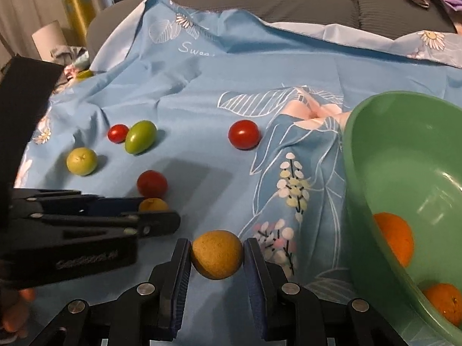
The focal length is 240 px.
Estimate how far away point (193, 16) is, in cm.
40.3
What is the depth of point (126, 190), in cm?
23.4
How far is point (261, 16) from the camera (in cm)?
40.9
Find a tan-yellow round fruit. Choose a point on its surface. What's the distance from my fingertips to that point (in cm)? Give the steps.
Where the fingertips would meet: at (219, 249), depth ≈ 12.9 cm
Tan-yellow round fruit: at (217, 254), depth ≈ 10.6 cm
Forward = object depth - fingertip depth = 10.6 - 12.9 = -2.3 cm
Right of the fingertips ≈ -0.1 cm
Down from the fingertips ≈ -0.4 cm
Total distance = sqrt(forward^2 + right^2 + down^2) = sqrt((-2.3)^2 + (-0.1)^2 + (-0.4)^2) = 2.3 cm
